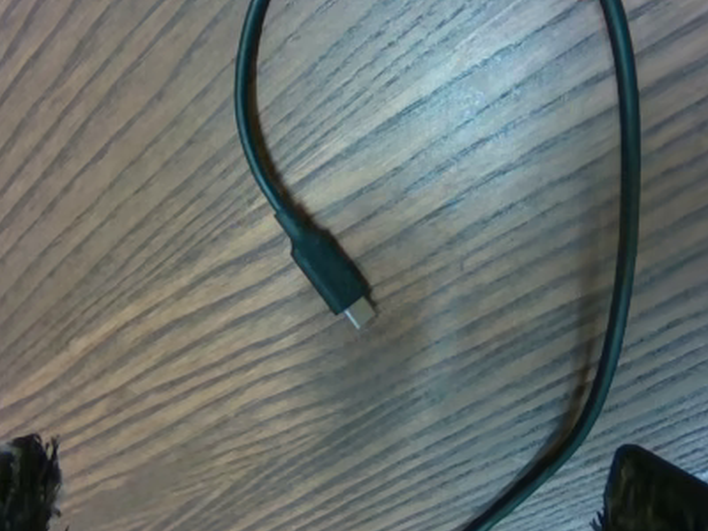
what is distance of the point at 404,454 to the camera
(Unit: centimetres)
17.9
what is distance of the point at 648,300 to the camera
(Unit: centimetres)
14.7
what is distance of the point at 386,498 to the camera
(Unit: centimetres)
18.4
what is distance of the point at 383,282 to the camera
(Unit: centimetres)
16.8
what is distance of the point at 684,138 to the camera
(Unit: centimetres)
13.7
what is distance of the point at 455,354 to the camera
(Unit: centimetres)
16.6
